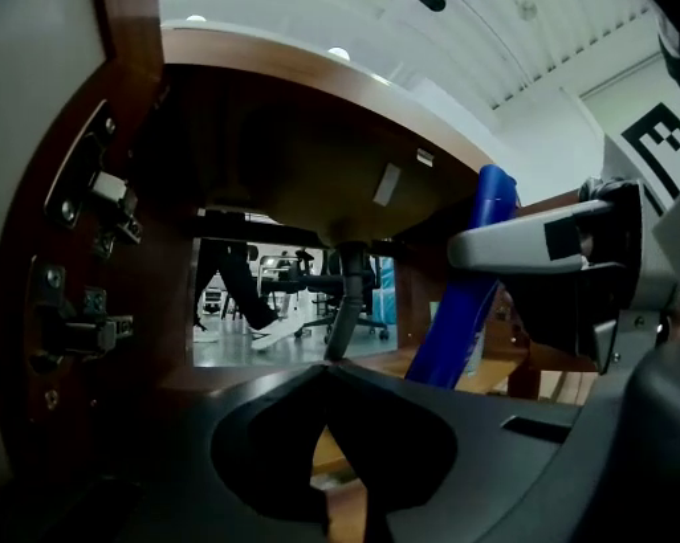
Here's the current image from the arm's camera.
Please tell me the depth of point (455, 258) as seen from the camera. Use inches. Digits only.

4.7

depth of point (162, 303)
Use inches. Digits only.

8.5

What's the range from the camera to point (483, 318), in inches? Digits only.

5.0

Depth to point (491, 146), please. Use inches. Digits only.

83.2

Given point (294, 152) and point (505, 269), return the one farther from the camera.

point (294, 152)

Estimate the real-world distance between point (491, 146) and point (483, 318). Use inches. Digits only.

128.6

Say how far point (483, 130) is from point (294, 152). Use inches. Digits only.

133.2

